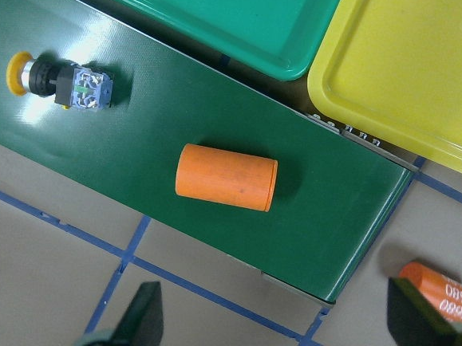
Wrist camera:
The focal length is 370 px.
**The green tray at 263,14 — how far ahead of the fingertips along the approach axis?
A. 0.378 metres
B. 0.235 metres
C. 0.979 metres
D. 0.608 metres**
B

